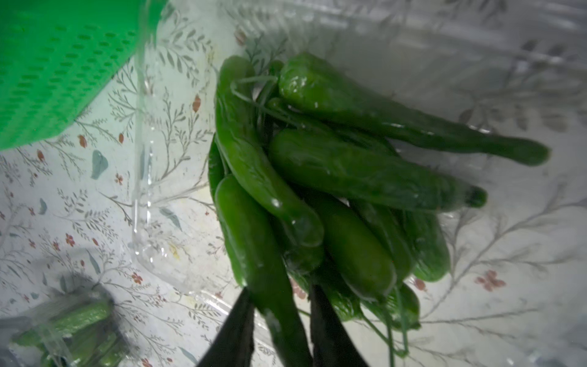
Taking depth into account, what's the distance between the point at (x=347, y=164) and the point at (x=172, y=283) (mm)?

204

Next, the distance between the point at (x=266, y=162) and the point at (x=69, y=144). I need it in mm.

234

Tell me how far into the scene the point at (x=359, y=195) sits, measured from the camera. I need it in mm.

84

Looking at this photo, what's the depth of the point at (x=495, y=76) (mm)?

92

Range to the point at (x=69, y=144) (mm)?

199

